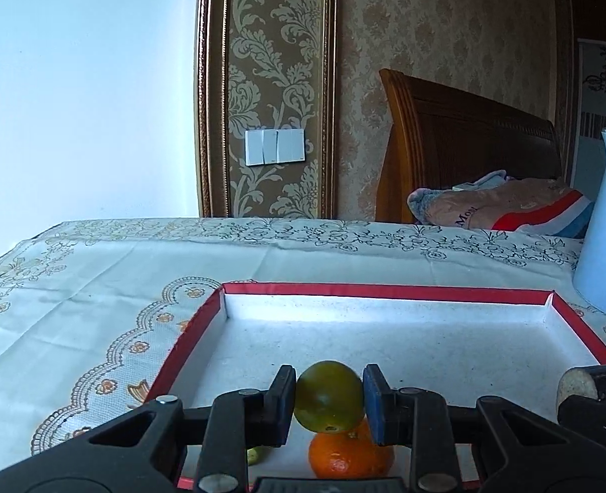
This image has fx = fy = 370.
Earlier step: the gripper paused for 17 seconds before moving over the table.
Which one is more in the foreground, the green round fruit at (328, 394) or the red-rimmed white tray at (383, 292)?

the green round fruit

How far off is the orange at (351, 454) from whoever took this picture (millimeters)?

159 millimetres

Work out how far the green round fruit at (328, 394) is from the embroidered tablecloth at (59, 301). Answer in millimeters.

367 millimetres

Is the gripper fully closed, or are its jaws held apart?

Its jaws are held apart, partly open around an object.

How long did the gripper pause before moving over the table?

17 seconds

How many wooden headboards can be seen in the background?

There is one wooden headboard.

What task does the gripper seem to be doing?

Picking up or placing fruit

